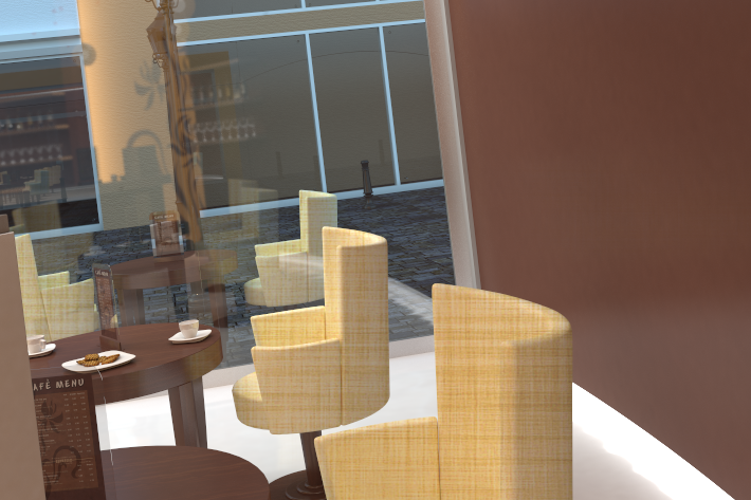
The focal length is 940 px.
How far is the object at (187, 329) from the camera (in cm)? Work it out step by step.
Edges: (170, 336), (209, 334)
Actual span ≈ 15.5 cm
Apparent span = √((209 − 170)² + (336 − 334)²) = 39 px
Distance = focal length × actual span / apparent span = 940 × 15.5 / 39 = 373.6 cm
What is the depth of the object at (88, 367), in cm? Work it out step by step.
Edges: (65, 368), (133, 354)
Actual span ≈ 25.8 cm
Apparent span = √((133 − 65)² + (368 − 354)²) = 69 px
Distance = focal length × actual span / apparent span = 940 × 25.8 / 69 = 351.5 cm
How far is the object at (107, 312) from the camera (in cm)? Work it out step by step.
Edges: (101, 263), (111, 349)
Actual span ≈ 34.6 cm
Apparent span = √((111 − 101)² + (349 − 263)²) = 87 px
Distance = focal length × actual span / apparent span = 940 × 34.6 / 87 = 373.8 cm
